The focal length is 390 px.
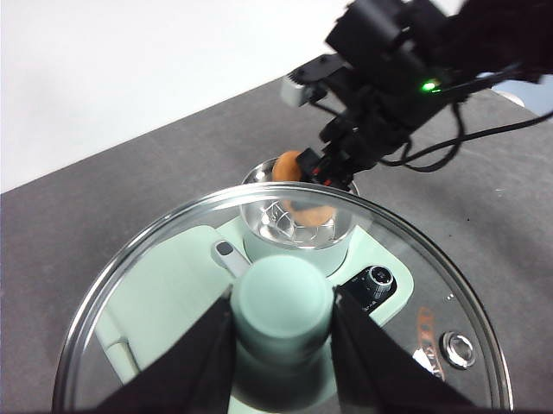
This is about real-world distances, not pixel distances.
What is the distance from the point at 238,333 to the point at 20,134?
679 mm

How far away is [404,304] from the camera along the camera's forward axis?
0.51 meters

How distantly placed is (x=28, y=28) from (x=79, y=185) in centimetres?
25.7

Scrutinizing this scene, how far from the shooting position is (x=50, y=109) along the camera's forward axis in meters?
0.63

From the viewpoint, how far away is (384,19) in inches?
11.98

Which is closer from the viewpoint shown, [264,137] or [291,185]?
[291,185]

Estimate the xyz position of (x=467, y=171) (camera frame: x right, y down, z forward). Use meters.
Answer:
(0.345, -0.068, 0.740)

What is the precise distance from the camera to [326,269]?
50.6 cm

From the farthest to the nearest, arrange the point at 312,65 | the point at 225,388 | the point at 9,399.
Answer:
the point at 9,399
the point at 312,65
the point at 225,388

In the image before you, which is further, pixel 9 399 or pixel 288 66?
pixel 288 66

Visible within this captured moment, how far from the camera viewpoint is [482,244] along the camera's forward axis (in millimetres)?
636

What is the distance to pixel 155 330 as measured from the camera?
424mm

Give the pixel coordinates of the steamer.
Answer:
(297,228)

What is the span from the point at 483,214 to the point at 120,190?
2.058 feet

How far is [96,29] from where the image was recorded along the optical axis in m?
0.60

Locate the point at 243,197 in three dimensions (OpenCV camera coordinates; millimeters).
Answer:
(-19, -4, 183)

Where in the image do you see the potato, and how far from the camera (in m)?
[289, 166], 0.479 m

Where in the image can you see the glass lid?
(156, 285)

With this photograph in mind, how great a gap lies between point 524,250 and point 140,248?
0.65 metres

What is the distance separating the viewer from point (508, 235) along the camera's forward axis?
2.121 ft
